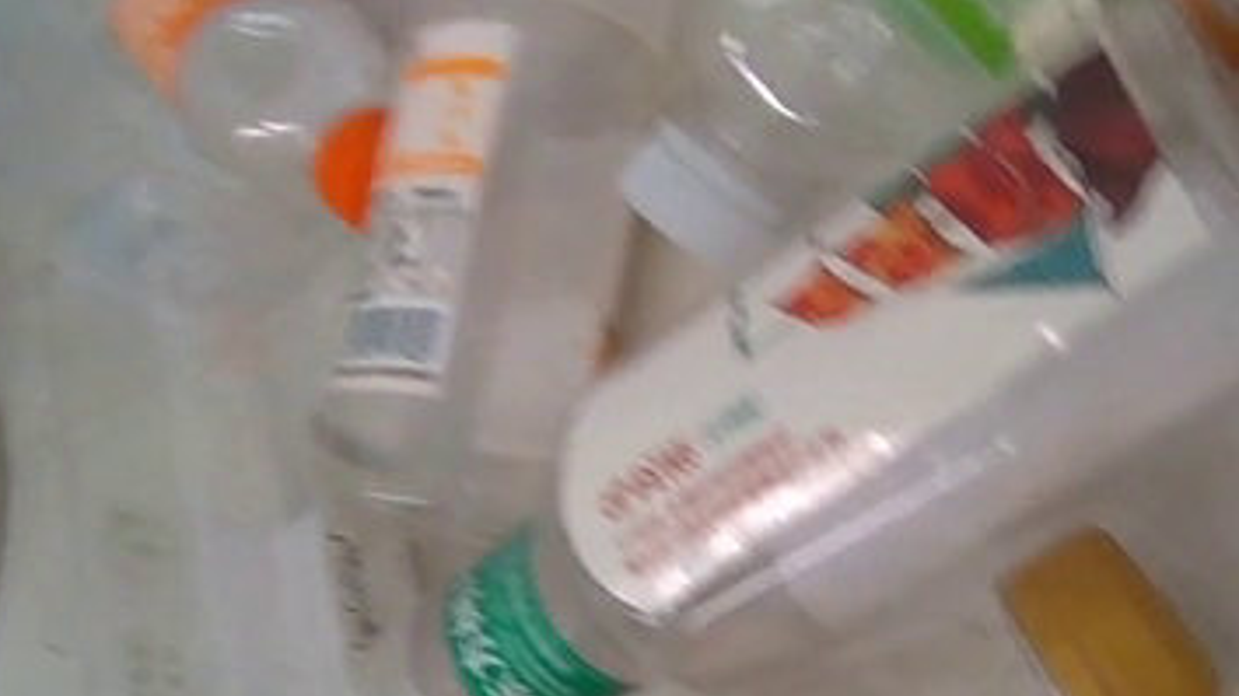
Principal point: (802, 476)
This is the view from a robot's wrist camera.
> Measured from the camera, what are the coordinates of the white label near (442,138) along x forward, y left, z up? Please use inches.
(11.5, 3.0, 2.8)
